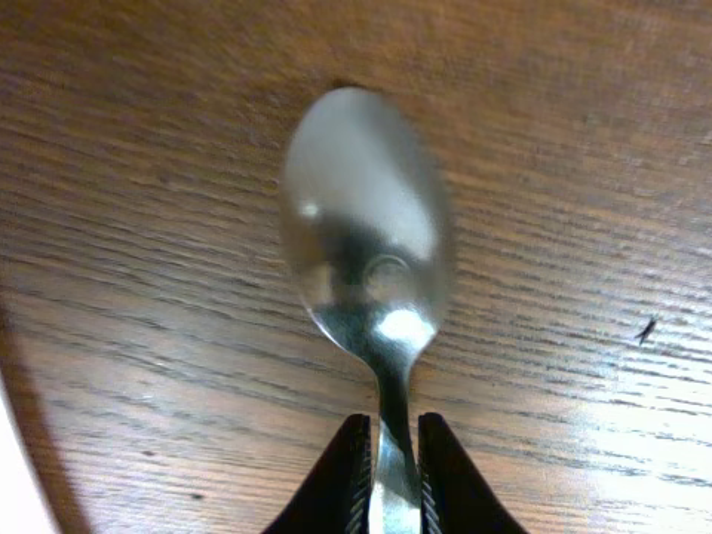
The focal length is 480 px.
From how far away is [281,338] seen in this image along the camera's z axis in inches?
3.84

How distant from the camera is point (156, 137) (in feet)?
0.274

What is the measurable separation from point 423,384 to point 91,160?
0.074 m

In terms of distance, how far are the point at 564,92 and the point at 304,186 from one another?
0.147 ft

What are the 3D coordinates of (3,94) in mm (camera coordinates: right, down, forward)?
(-57, -28, 83)

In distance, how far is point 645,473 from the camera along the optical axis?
4.06 inches

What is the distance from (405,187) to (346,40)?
0.080 ft

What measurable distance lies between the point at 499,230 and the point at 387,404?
4.2 cm

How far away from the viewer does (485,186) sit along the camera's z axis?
0.081 m

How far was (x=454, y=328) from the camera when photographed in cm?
9.2

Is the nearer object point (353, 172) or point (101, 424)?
point (353, 172)

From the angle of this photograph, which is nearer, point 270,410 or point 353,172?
point 353,172

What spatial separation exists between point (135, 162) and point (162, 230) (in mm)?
13

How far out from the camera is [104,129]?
0.084 m

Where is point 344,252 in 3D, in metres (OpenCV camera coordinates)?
(-0.002, -0.002, 0.086)

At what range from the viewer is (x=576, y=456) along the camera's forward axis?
0.337 ft

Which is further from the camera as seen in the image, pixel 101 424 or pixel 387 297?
pixel 101 424

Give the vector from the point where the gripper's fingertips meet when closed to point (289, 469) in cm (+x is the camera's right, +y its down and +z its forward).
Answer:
(-2.3, 1.2, 1.7)

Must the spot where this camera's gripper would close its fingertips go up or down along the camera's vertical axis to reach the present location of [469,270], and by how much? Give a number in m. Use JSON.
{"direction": "up", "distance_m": 0.033}

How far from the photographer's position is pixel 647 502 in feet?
0.350

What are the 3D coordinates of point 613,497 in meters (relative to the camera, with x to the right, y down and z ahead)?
(0.060, 0.054, 0.107)

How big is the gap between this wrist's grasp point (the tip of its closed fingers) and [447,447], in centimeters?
2.2

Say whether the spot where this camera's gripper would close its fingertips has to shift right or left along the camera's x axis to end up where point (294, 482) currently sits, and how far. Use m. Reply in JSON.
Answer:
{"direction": "left", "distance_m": 0.022}

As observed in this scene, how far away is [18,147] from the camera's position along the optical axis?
3.42 inches

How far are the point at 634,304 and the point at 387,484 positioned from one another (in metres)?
0.062
